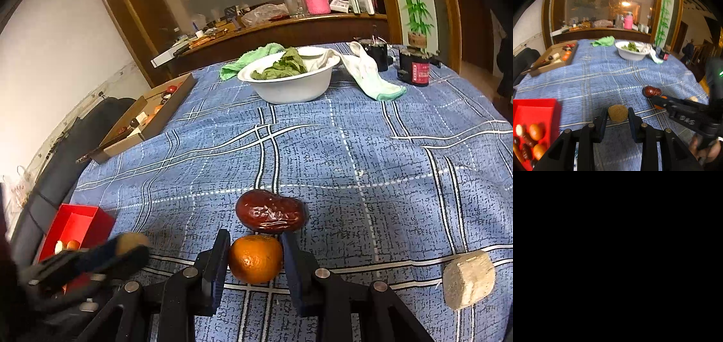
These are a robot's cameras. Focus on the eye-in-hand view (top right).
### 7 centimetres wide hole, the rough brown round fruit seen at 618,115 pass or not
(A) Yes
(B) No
A

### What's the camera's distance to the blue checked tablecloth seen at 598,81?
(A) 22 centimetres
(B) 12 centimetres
A

